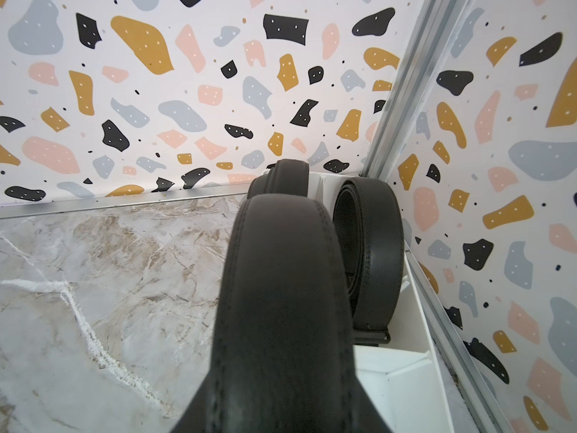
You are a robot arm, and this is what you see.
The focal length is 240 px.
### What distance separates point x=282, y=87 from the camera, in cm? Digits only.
33.3

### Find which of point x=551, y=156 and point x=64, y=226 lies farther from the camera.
point x=64, y=226

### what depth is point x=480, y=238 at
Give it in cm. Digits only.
29.6

